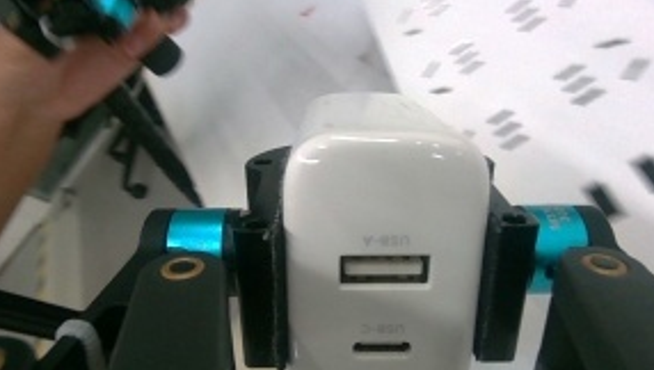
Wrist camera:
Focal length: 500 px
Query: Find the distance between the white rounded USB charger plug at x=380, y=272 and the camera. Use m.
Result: ~0.085 meters
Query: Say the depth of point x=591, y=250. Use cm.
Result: ~8.0 centimeters
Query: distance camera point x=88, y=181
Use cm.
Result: ~285.2 centimeters
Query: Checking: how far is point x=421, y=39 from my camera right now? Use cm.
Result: ~22.1 centimeters
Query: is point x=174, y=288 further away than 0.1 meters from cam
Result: no
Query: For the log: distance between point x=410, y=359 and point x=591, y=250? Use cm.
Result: ~3.6 centimeters
